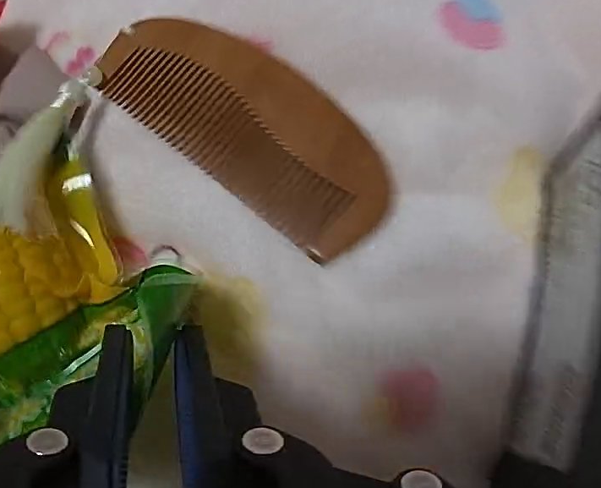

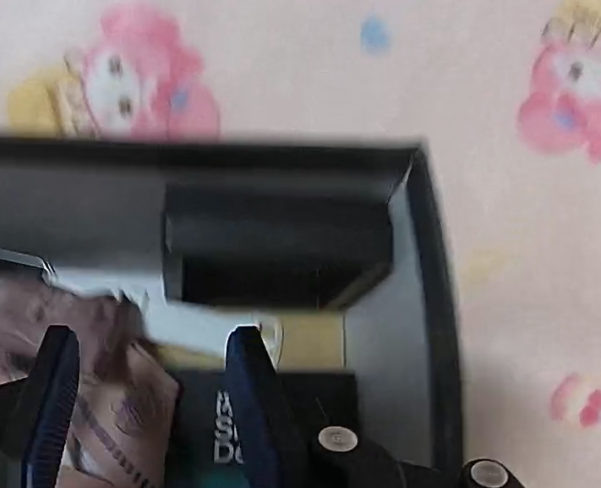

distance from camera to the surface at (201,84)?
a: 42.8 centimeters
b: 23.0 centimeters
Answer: b
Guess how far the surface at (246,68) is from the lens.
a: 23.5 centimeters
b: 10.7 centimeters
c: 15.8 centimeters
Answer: a
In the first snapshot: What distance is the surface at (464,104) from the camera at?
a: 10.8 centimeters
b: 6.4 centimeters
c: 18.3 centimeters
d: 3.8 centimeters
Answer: c
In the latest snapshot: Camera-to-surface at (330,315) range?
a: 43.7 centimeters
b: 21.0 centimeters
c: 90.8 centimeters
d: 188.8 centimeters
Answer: b
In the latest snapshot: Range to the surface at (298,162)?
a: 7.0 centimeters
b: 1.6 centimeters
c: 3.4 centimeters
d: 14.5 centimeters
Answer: d
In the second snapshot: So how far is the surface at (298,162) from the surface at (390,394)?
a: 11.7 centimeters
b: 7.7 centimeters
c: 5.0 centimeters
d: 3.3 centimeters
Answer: b
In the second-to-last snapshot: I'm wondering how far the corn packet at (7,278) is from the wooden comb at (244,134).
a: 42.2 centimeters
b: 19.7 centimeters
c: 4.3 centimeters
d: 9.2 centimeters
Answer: d
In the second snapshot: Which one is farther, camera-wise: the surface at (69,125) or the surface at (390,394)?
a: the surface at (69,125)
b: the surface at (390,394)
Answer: a
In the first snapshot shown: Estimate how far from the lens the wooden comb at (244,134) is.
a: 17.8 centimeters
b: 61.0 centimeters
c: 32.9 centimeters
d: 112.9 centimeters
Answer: a
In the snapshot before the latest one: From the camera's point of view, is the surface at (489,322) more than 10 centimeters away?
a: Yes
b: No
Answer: a
